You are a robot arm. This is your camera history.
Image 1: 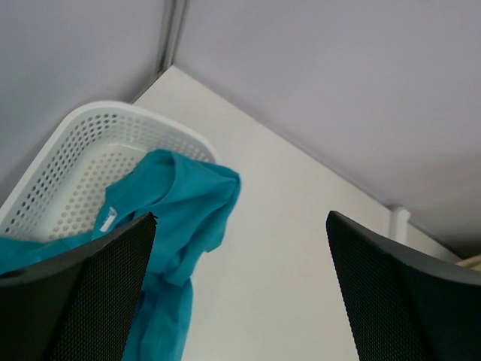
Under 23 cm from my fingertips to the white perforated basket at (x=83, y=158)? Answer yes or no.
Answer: No
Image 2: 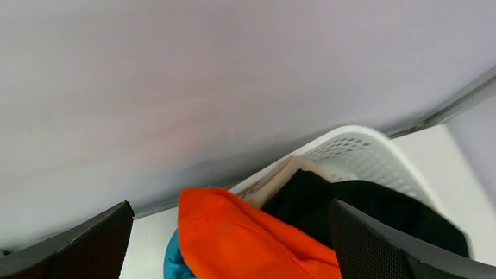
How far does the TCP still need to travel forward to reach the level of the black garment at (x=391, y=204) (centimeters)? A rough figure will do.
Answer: 14
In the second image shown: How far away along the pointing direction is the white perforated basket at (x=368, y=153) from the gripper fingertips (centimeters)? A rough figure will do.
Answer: 25
